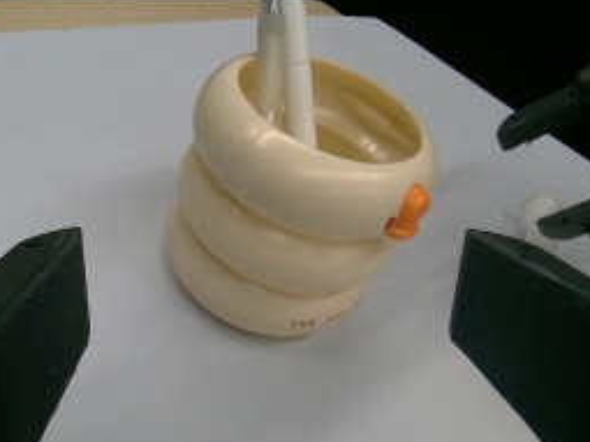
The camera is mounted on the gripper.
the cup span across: 0.097m
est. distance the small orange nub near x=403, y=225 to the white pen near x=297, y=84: 0.077m
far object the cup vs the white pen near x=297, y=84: the white pen
